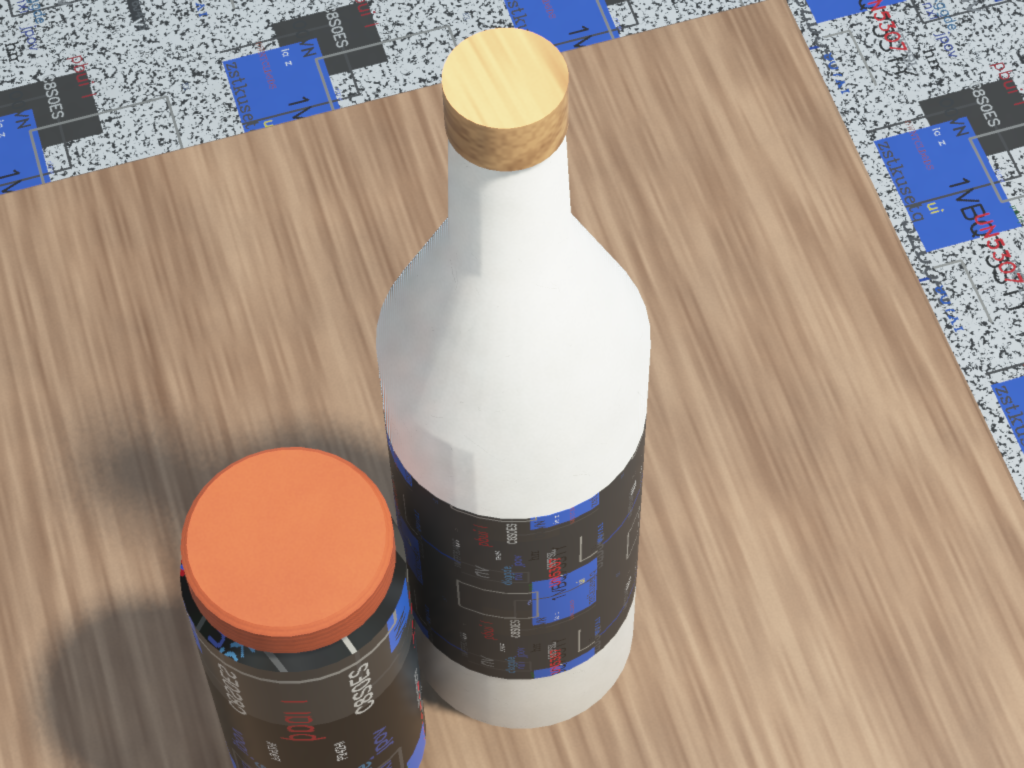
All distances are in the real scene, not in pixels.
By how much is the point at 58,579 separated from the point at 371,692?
0.174m

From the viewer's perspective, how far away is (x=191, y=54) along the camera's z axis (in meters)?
1.921

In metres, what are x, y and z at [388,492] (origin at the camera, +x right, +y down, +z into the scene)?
(-0.044, 0.038, 0.861)

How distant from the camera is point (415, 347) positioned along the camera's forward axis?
25.62 inches

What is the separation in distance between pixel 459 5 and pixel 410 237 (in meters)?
1.054

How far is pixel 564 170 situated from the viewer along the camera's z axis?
60.0 cm

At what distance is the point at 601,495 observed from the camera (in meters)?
0.692

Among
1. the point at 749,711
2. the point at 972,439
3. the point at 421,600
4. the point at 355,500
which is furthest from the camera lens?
the point at 972,439

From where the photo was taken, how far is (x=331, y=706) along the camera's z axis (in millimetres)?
711

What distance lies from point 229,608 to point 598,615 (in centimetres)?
13.6

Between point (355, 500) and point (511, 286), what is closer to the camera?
point (511, 286)

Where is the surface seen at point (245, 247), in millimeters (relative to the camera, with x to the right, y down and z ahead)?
(-100, -51, 916)

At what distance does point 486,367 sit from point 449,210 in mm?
46

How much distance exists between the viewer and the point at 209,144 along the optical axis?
0.941m

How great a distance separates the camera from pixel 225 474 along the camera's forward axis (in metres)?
0.696

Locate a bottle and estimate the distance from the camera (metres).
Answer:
(515,408), 0.645 metres

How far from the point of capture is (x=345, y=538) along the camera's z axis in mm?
685
